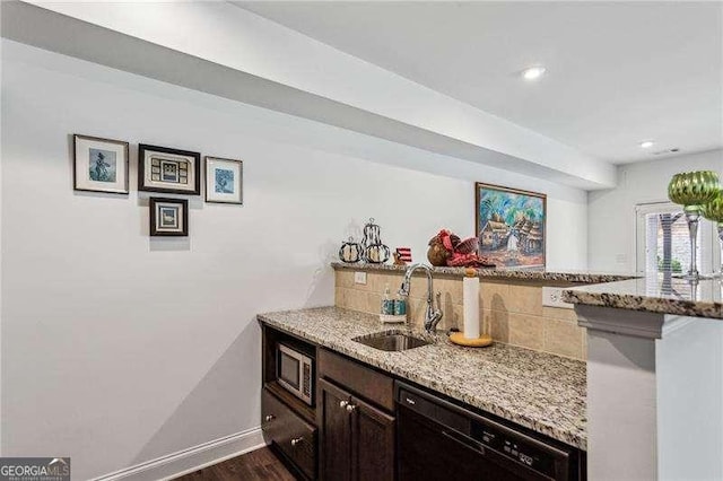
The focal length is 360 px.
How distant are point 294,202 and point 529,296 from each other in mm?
1649

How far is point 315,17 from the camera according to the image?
6.30ft

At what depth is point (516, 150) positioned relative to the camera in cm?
356

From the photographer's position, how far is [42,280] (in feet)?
5.71

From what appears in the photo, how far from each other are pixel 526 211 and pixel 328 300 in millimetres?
3047

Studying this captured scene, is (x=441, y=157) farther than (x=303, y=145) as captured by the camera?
Yes

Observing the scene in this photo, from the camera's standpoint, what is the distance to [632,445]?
780mm

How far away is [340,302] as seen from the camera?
2781 millimetres

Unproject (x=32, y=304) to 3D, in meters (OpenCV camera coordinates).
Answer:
(-1.55, 0.30, 1.72)

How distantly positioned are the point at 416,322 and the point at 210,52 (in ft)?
5.84

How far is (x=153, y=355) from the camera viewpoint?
2.05 metres

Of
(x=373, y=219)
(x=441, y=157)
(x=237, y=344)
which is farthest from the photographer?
(x=441, y=157)

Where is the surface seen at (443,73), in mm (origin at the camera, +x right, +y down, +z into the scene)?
(570, -1160, 2537)

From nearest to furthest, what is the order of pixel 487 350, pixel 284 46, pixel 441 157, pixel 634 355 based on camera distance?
pixel 634 355 < pixel 487 350 < pixel 284 46 < pixel 441 157

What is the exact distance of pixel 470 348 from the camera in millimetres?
1648

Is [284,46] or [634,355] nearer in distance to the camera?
[634,355]

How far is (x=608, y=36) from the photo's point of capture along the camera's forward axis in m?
2.11

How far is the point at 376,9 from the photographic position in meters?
1.86

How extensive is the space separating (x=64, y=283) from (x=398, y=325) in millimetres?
1728

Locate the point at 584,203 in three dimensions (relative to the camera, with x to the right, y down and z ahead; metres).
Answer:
(3.44, -0.57, 5.61)

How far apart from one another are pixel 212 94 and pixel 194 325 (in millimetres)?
1400

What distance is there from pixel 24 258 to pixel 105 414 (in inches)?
35.0

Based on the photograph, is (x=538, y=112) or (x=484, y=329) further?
(x=538, y=112)
